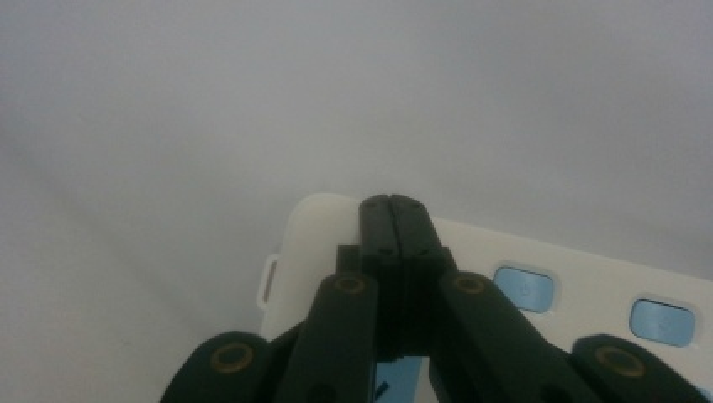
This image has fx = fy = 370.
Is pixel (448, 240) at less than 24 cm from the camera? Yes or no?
yes

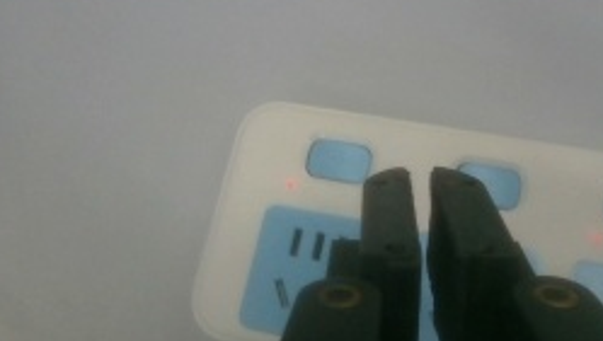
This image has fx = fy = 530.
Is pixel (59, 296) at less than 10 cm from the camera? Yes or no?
no

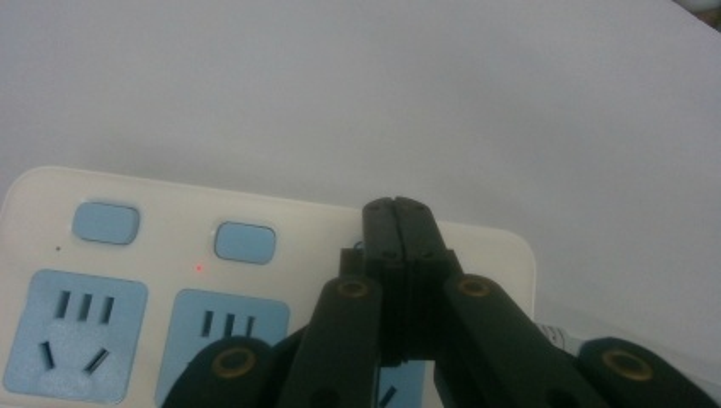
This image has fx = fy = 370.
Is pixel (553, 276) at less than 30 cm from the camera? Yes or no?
yes

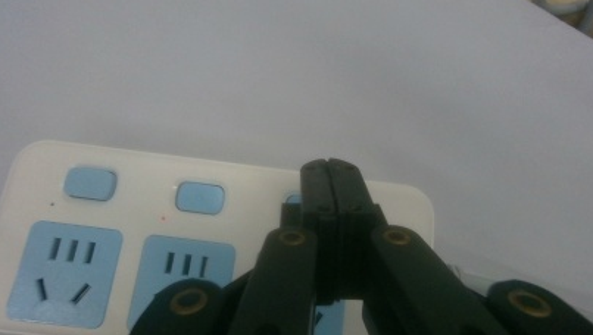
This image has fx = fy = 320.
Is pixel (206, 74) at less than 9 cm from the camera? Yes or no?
no

